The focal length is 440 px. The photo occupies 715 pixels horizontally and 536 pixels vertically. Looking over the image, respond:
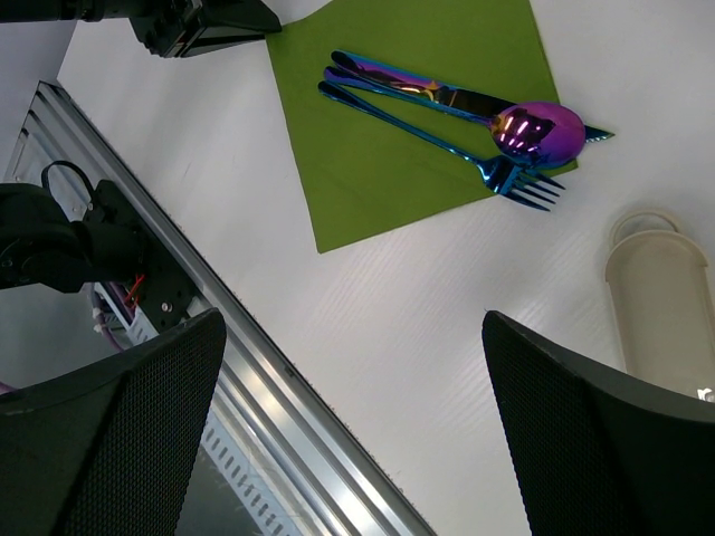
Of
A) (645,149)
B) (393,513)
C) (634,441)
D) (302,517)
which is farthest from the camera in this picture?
(302,517)

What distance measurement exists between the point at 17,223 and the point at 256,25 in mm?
249

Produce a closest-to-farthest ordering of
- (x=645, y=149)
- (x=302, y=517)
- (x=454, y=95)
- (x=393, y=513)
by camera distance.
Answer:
(x=645, y=149) → (x=454, y=95) → (x=393, y=513) → (x=302, y=517)

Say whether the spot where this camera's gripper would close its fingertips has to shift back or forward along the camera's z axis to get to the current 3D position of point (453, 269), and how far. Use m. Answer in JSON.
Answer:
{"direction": "forward", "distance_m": 0.157}

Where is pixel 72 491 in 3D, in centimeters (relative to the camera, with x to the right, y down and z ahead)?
(-4.7, 3.7, 7.1)

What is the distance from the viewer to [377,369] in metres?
0.337

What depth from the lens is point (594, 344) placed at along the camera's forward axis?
26.3cm

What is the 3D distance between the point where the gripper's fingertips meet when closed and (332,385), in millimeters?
223

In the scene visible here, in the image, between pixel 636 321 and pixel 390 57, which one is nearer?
pixel 636 321

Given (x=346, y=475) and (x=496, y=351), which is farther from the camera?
(x=346, y=475)

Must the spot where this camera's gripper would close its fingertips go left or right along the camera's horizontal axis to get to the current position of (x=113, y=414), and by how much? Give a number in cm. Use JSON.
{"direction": "left", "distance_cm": 4.4}

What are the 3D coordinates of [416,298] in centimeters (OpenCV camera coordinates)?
(4.2, 2.3, 32.1)

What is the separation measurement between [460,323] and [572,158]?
0.417 ft

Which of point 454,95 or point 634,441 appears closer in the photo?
point 634,441

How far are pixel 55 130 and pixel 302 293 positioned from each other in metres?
0.447

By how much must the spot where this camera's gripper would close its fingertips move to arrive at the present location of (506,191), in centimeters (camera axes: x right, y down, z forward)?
(9.9, -6.8, 13.6)

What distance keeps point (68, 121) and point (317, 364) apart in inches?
18.37

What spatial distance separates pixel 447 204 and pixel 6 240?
336mm

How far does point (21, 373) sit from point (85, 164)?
12.72 inches

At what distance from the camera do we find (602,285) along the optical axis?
26.0cm

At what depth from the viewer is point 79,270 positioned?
0.395 m

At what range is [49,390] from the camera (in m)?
0.080

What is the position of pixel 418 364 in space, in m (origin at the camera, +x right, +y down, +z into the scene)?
(0.043, 0.071, 0.320)

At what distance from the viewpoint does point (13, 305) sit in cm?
62.3

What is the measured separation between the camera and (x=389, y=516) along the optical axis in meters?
0.333

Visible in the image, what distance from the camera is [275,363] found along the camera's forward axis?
386 millimetres

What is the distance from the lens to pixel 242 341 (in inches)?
15.93
